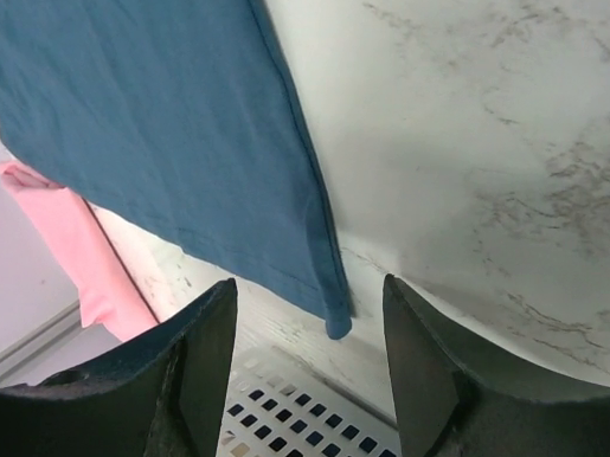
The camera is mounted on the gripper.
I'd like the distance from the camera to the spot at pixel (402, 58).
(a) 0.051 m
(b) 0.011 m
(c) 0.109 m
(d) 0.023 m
(c)
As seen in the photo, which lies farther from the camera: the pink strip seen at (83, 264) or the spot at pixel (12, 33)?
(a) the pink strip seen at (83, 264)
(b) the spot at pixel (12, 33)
(a)
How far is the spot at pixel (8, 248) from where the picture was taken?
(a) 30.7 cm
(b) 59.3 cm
(b)
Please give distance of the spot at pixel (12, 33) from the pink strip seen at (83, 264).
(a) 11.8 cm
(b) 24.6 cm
(b)
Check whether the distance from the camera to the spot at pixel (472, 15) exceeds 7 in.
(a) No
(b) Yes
(a)
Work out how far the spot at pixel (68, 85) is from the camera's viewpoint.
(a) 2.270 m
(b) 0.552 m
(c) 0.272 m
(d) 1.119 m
(c)
